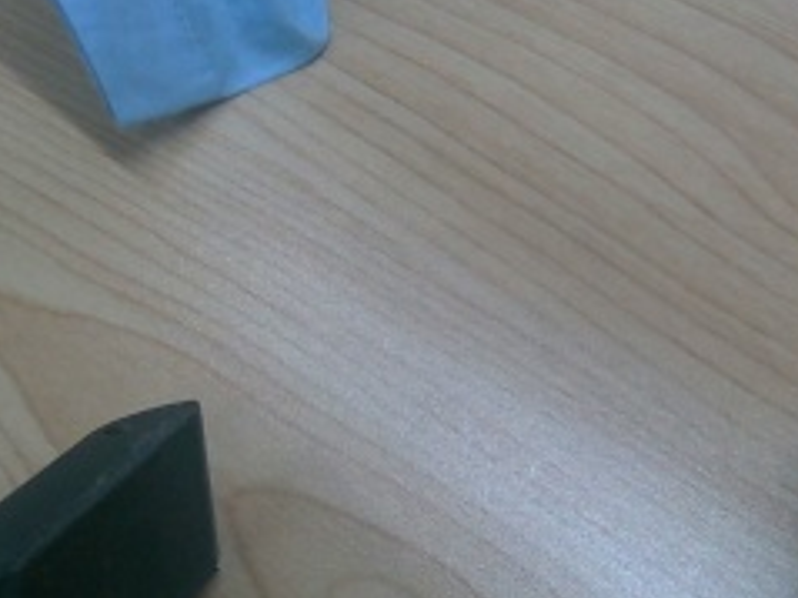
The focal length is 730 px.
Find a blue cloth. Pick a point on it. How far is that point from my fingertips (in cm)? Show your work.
Where the fingertips would meet: pixel (540, 432), depth ≈ 11.2 cm
Blue cloth: pixel (181, 48), depth ≈ 13.1 cm
Forward = object depth − fingertip depth = 13.1 − 11.2 = 1.9 cm
Right of the fingertips ≈ -6.3 cm
Down from the fingertips ≈ -6.9 cm
Total distance = √(forward² + right² + down²) = √(1.9² + (-6.3)² + (-6.9)²) = 9.5 cm
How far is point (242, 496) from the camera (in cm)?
10.3
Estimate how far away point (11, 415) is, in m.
0.109
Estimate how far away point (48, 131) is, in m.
0.135
